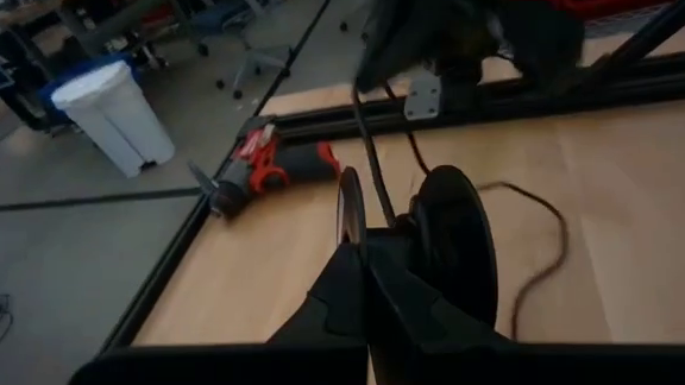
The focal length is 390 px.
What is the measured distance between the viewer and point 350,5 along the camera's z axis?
12.137 feet

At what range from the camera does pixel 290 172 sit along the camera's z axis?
539mm

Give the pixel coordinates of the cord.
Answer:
(375, 166)

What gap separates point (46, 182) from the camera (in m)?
2.897

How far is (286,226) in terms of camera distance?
0.505 m

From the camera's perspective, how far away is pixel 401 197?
478 mm

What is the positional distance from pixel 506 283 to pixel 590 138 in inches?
8.85

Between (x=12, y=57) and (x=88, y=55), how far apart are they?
712mm

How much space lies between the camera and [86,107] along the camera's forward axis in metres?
2.167

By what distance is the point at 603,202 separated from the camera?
38.6 cm

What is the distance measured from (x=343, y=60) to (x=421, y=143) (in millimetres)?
2481

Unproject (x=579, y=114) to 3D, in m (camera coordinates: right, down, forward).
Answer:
(0.297, -0.097, 0.489)

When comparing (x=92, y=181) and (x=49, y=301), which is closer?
(x=49, y=301)

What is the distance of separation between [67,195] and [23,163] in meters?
1.241

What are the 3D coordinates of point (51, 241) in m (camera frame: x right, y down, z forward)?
(-1.756, 0.298, 2.240)

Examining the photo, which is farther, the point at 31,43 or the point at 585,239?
the point at 31,43

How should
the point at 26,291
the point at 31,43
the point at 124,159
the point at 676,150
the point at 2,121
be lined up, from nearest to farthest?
the point at 676,150, the point at 26,291, the point at 124,159, the point at 31,43, the point at 2,121

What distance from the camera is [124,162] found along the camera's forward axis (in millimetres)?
2482
